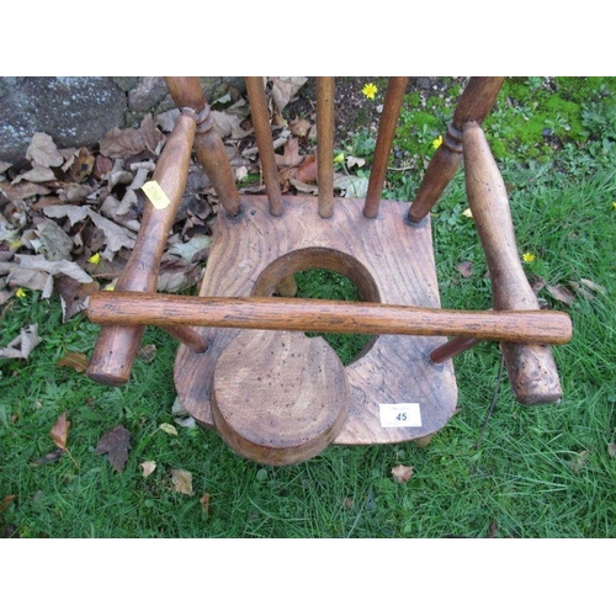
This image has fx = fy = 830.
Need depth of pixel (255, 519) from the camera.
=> The depth is 73.3 centimeters.
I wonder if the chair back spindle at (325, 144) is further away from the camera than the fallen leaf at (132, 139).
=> No
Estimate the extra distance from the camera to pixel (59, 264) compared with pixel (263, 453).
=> Depth difference is 25.4 centimeters.
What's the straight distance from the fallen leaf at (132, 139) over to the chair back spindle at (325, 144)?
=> Close to 34.5 centimeters.
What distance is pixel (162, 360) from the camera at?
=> It's about 78.7 centimeters away.
